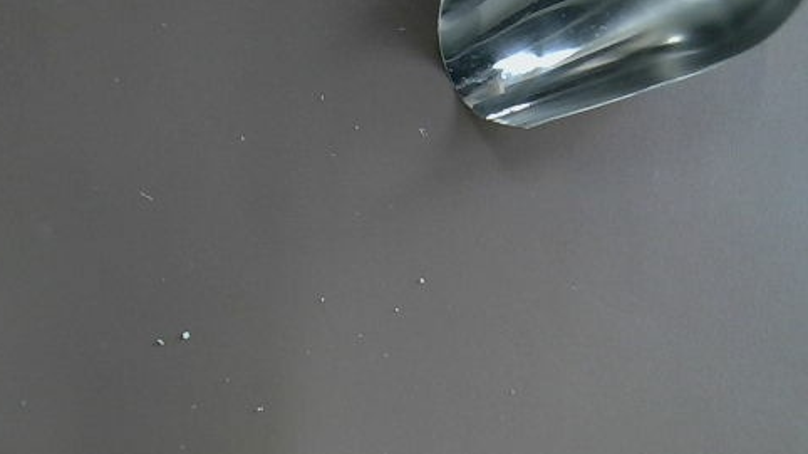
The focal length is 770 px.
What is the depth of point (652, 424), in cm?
34.0
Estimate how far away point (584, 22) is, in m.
0.31
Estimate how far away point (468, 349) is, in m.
0.34
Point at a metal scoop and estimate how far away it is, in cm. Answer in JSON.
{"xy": [624, 9], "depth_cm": 30.6}
